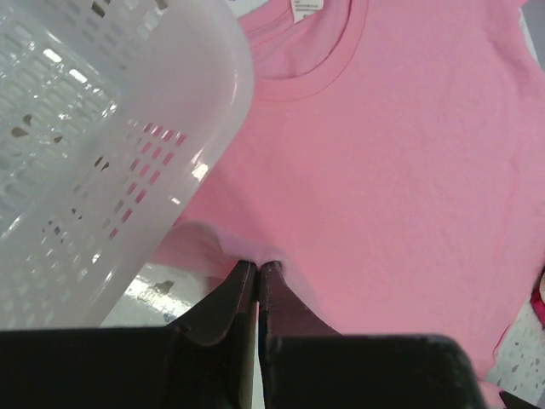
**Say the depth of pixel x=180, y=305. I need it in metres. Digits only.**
0.260

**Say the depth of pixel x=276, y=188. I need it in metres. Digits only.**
0.284

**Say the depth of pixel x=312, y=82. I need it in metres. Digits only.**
0.282

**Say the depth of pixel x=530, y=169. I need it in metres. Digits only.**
0.493

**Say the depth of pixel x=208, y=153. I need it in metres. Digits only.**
0.142

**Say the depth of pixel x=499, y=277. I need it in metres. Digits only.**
0.507

